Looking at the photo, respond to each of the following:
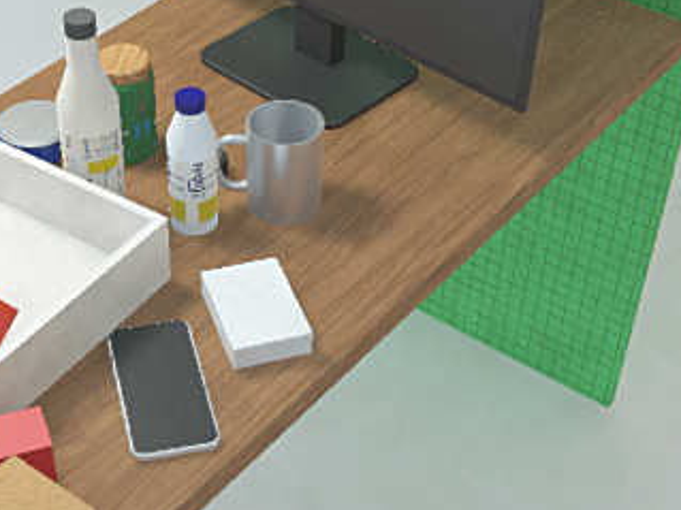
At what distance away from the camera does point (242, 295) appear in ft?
4.125

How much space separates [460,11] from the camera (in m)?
1.393

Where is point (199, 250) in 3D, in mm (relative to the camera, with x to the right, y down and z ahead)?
(-141, -4, 1343)

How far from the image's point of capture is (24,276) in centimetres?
129.8

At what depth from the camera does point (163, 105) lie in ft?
5.020

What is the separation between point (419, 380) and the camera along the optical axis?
2.162 meters

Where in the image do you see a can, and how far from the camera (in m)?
(30, 129), 1.427 m

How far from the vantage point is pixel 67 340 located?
118.9 centimetres

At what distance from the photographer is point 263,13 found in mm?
1688

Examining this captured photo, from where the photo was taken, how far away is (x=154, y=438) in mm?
1143
